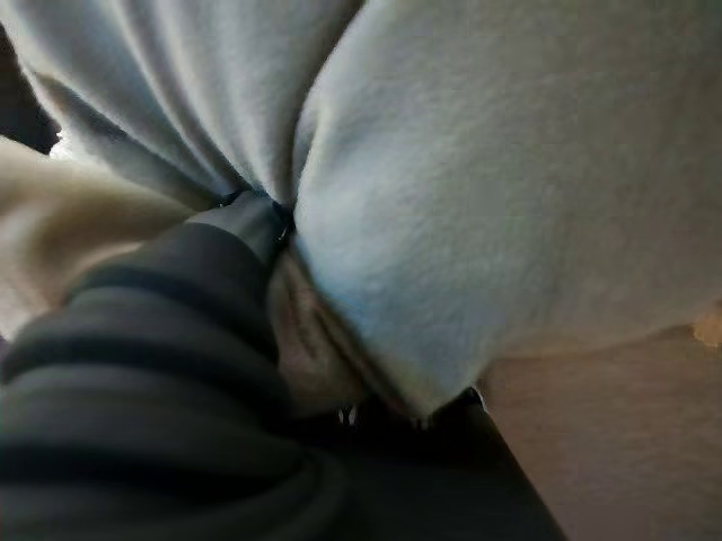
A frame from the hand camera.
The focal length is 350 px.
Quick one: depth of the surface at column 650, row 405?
40.0 centimetres.
